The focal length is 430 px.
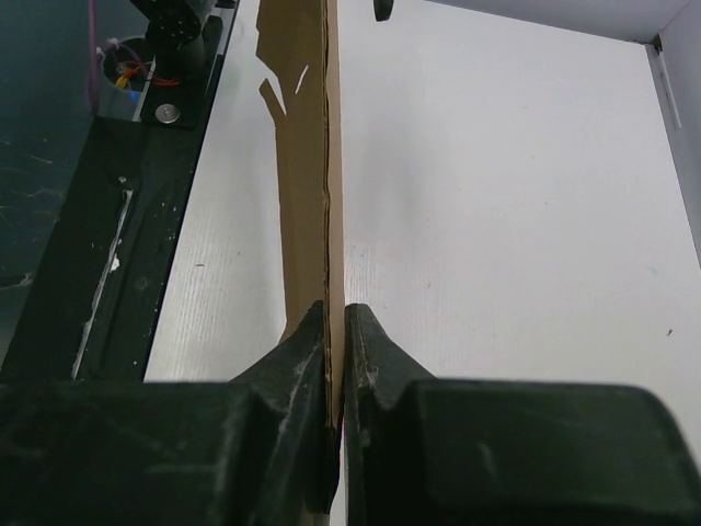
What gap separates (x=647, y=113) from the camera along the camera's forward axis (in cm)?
69.5

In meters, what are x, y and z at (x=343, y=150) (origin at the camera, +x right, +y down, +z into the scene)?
(-0.006, -0.146, 0.577)

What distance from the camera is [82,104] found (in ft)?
1.776

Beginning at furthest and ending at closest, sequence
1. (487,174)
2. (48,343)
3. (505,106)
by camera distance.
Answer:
(505,106), (487,174), (48,343)

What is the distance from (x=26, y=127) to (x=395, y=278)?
48.6cm

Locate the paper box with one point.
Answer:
(308, 164)

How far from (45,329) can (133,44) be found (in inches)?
15.74

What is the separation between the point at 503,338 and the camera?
51.3 cm

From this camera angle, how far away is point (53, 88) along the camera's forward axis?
1.787 ft

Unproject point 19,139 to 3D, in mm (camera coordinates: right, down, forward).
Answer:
(-396, -144, 512)

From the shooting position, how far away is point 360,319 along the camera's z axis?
0.125 m

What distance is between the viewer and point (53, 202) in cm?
48.9

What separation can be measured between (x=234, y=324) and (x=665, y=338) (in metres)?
0.537

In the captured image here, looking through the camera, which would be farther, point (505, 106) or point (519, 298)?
point (505, 106)

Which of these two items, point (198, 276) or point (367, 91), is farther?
point (367, 91)

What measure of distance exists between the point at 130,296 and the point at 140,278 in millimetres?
22

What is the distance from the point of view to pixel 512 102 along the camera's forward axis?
65.8 cm

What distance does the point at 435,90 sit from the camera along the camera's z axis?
25.28 inches
